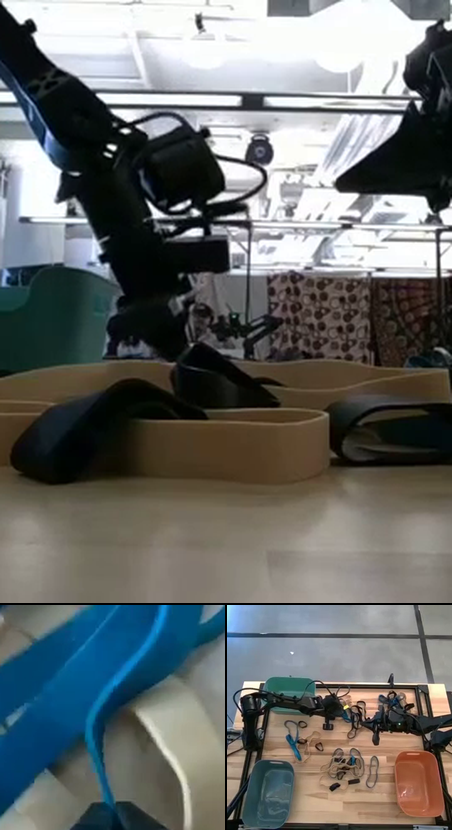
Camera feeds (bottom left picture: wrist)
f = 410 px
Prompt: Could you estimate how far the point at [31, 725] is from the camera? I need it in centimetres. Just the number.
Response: 11.4

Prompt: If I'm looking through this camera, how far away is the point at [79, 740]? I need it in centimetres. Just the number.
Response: 12.2

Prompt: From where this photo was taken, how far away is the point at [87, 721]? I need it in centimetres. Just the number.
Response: 11.3

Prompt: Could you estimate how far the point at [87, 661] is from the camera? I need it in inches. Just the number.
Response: 4.4

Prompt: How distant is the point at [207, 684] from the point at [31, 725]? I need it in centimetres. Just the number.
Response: 5.1

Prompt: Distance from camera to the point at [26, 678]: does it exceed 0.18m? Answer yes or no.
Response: no

